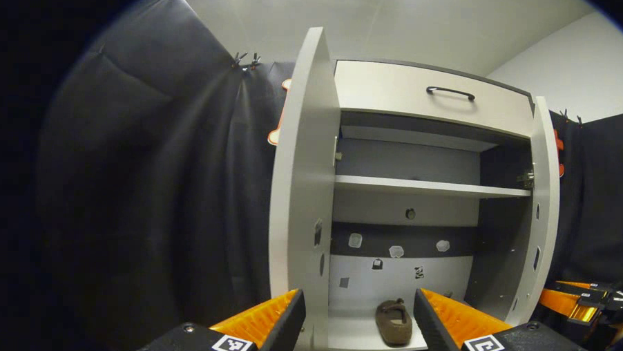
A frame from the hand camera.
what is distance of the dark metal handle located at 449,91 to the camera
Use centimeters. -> 37.3 centimeters
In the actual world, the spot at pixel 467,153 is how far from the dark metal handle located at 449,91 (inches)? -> 13.4 inches
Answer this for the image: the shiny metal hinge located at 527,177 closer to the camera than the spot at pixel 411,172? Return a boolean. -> true
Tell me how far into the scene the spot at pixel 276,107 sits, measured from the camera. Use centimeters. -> 77.1 centimeters
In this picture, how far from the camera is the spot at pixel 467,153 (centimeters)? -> 59.4 centimeters
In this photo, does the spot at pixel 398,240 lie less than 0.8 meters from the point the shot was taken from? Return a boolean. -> true
